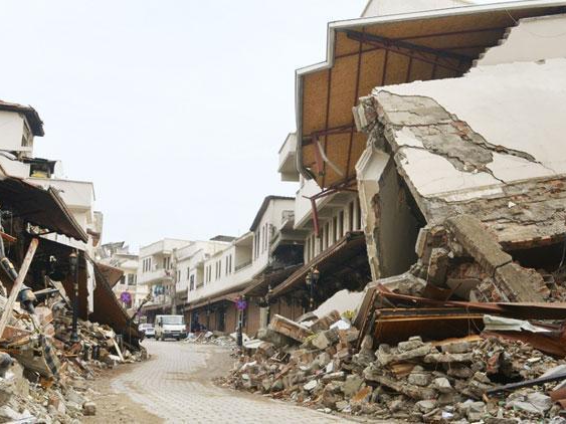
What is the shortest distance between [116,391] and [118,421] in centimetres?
500

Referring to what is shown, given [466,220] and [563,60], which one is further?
[563,60]

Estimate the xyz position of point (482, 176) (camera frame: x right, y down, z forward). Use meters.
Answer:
(3.75, -0.67, 12.73)

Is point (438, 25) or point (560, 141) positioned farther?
point (438, 25)

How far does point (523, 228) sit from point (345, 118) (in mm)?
9203

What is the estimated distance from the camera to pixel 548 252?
11774 mm

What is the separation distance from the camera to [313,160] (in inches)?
868

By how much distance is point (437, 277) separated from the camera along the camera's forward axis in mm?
11569

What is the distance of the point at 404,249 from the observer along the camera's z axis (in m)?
17.5

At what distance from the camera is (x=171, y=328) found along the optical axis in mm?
50902

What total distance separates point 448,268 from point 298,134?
9558 millimetres

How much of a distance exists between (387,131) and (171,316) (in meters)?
41.8

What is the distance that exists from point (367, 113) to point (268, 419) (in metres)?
7.49

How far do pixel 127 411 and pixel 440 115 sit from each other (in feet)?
27.5

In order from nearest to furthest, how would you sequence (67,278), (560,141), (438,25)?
(560,141), (438,25), (67,278)

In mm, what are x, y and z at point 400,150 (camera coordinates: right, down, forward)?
(2298, -1211, 13121)

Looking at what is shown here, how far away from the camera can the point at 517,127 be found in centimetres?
1364

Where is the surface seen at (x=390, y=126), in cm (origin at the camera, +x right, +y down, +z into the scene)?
(217, -174, 1357)

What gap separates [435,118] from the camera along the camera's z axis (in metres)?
13.7

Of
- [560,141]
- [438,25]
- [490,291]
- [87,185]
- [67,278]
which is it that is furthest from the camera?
[87,185]

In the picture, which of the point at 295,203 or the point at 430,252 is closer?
the point at 430,252

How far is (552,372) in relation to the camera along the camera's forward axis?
26.9 feet

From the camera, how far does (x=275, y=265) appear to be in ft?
127
